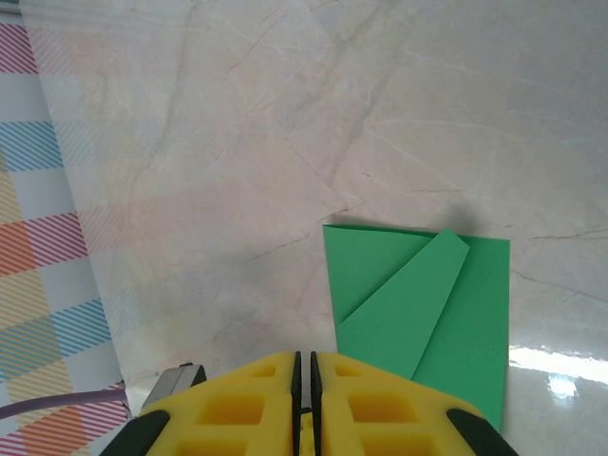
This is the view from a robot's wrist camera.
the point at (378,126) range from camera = 17.4 centimetres
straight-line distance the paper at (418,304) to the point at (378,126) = 8.6 centimetres
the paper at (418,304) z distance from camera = 17.6 centimetres
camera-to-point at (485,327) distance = 15.7 centimetres
